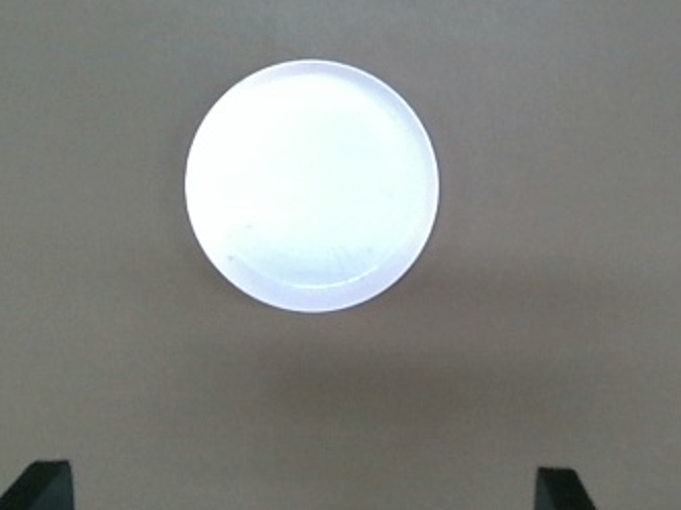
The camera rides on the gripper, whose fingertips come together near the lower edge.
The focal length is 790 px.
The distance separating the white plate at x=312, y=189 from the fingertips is 429 mm.
